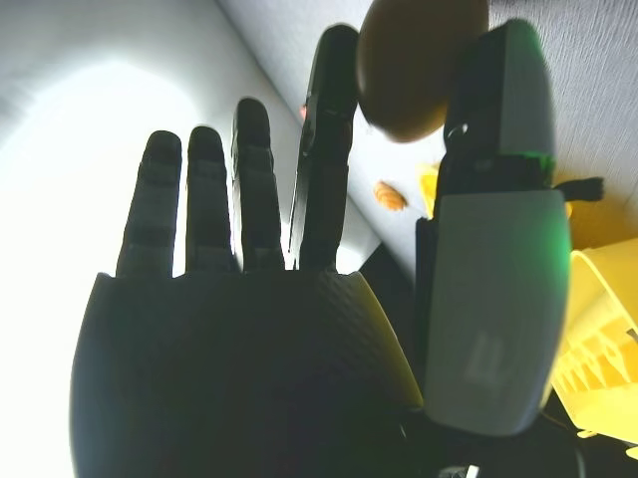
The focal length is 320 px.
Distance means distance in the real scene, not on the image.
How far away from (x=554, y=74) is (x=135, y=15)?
318mm

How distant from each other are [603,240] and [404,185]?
165mm

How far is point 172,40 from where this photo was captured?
282 mm

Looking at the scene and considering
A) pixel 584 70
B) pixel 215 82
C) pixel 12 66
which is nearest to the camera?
pixel 584 70

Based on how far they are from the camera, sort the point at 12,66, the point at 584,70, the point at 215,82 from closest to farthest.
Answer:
the point at 584,70, the point at 12,66, the point at 215,82

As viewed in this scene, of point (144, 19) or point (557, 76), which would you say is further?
point (144, 19)

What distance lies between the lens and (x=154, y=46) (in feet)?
0.911

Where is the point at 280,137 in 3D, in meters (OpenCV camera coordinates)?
(-0.053, -0.141, 0.402)

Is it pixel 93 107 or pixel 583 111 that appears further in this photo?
pixel 93 107

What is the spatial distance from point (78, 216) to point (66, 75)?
132 millimetres

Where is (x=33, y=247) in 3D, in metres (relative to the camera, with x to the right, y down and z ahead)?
(-0.287, -0.001, 0.301)

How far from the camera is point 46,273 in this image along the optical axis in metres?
0.318

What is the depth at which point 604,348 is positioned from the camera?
0.153 metres

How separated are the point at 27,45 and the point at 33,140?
75mm

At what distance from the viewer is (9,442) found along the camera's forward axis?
0.376m

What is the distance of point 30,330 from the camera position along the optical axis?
13.10 inches

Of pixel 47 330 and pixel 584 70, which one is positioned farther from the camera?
pixel 47 330

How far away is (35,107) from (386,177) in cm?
31.5

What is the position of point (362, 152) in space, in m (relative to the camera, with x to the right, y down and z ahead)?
(0.040, -0.094, 0.313)

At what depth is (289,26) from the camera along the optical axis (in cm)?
22.0

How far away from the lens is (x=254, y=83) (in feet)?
1.126

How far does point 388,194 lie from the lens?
32.3 cm

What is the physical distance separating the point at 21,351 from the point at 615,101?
0.523 metres
